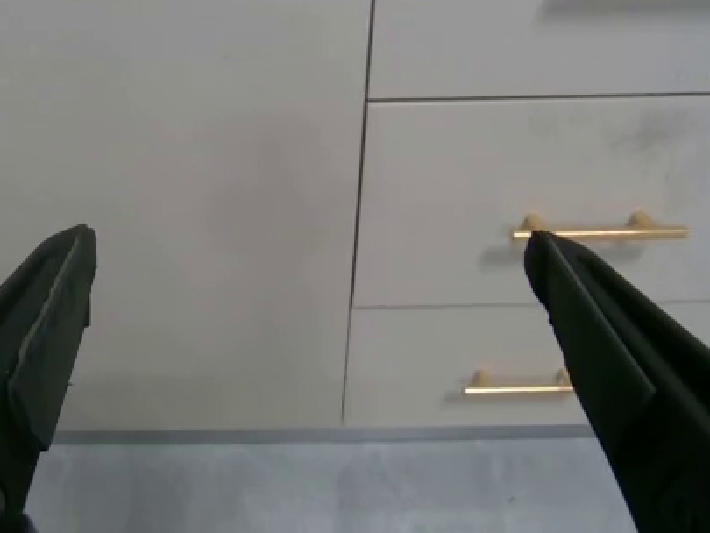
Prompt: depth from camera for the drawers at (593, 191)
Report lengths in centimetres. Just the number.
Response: 51.4

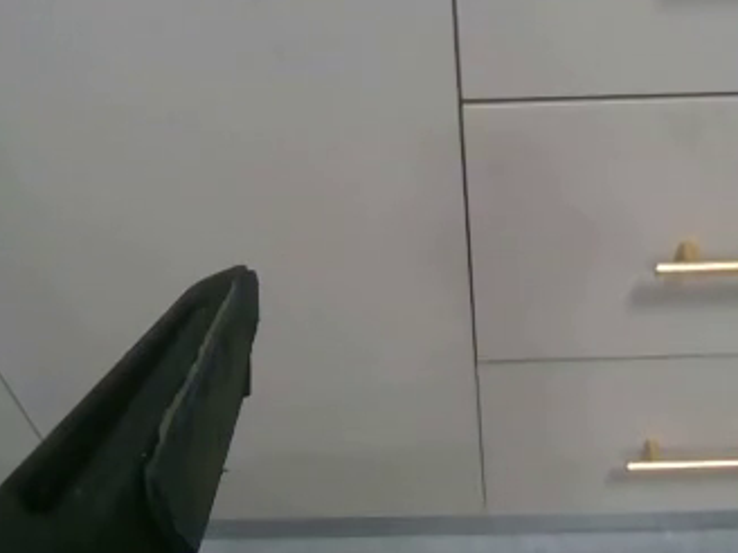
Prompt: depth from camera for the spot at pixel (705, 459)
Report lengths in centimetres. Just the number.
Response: 61.6

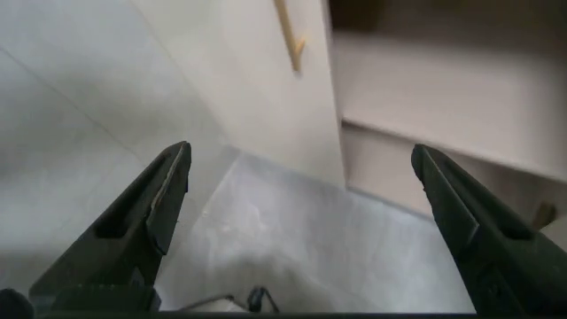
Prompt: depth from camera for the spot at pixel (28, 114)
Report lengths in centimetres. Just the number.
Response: 49.3

